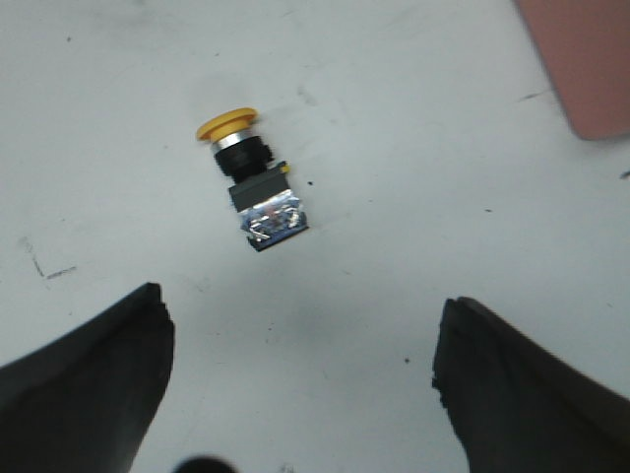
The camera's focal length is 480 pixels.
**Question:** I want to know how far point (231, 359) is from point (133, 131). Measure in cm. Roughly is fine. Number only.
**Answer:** 15

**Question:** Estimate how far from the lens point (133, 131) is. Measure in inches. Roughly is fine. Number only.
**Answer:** 11

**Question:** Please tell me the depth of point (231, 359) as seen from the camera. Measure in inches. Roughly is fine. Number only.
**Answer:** 11

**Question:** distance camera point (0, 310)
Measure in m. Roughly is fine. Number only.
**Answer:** 0.27

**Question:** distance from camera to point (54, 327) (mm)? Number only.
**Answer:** 271

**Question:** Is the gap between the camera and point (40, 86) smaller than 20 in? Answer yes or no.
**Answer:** yes

